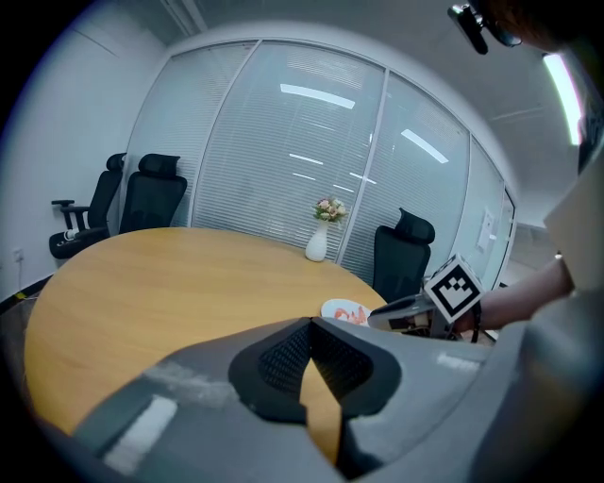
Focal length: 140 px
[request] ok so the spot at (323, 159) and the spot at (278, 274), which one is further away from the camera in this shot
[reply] spot at (323, 159)
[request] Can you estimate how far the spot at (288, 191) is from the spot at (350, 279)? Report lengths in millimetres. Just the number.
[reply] 623
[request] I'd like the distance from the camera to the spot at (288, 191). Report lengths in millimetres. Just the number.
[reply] 846
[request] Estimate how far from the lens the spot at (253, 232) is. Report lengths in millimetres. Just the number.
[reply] 895
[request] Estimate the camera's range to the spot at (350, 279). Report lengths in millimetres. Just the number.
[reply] 562
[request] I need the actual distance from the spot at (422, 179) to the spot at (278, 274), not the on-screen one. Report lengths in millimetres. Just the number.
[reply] 1188
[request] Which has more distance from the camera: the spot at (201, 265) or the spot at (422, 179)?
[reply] spot at (422, 179)
